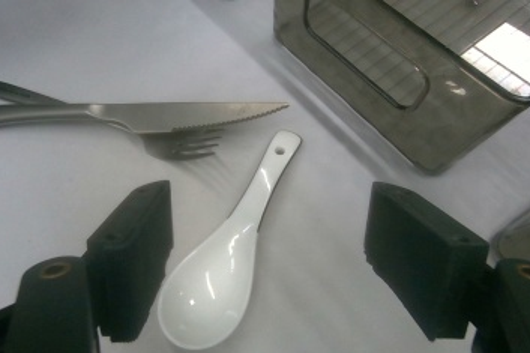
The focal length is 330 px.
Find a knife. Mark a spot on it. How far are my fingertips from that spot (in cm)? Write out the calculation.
Where the fingertips would meet: pixel (265, 199), depth ≈ 11.2 cm
Knife: pixel (146, 117), depth ≈ 20.5 cm
Ahead = object depth - fingertip depth = 20.5 - 11.2 = 9.3 cm
Right of the fingertips ≈ -6.7 cm
Down from the fingertips ≈ -4.6 cm
Distance = √(ahead² + right² + down²) = √(9.3² + (-6.7)² + (-4.6)²) = 12.4 cm
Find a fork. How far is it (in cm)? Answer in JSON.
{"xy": [179, 146], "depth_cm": 20.7}
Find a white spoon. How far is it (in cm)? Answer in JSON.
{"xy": [203, 299], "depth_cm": 16.1}
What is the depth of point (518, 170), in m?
0.190
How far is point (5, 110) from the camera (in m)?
0.225
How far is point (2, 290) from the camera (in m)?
0.186
